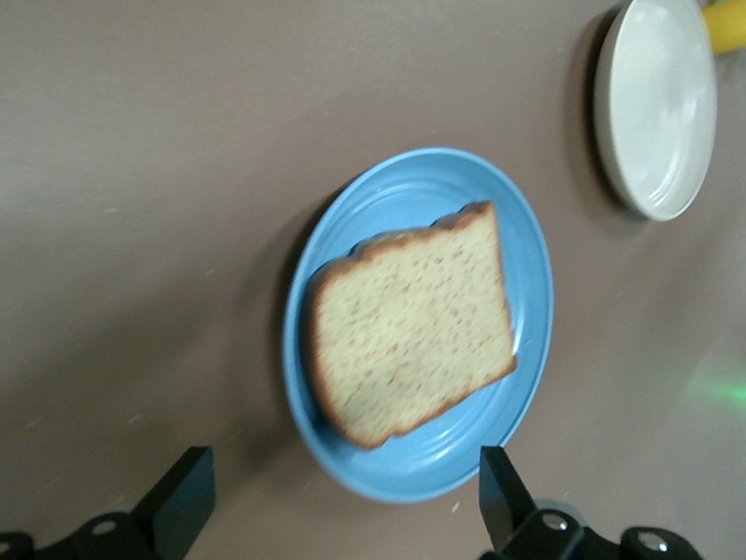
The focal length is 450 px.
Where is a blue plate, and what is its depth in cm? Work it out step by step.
Position in the image: (408, 186)
Endpoints: (388, 502), (447, 147)
Apparent size = √((447 - 388)² + (502 - 147)²) = 360 px
Actual size ≈ 19.9 cm
Depth = focal length × actual size / apparent size = 450 × 19.9 / 360 = 24.9 cm
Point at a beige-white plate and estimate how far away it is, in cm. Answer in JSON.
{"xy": [657, 105], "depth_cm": 42.0}
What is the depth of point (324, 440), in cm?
22.9
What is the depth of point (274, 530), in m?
0.235
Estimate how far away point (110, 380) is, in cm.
18.7
